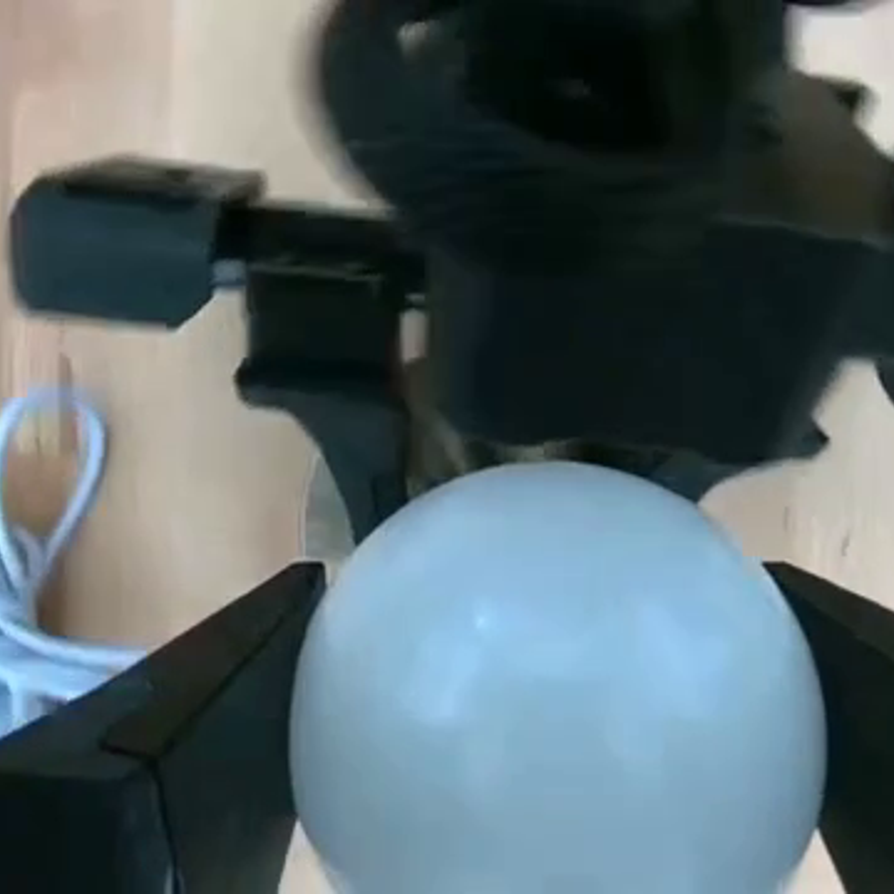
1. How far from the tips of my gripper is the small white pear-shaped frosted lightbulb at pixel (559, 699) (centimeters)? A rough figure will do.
The separation between the fingertips and the small white pear-shaped frosted lightbulb at pixel (559, 699) measures 4 cm.
